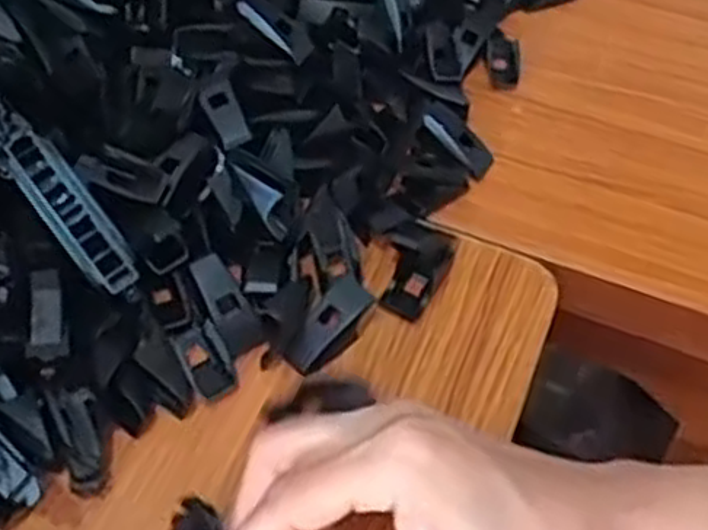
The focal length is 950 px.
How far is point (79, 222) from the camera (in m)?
0.371
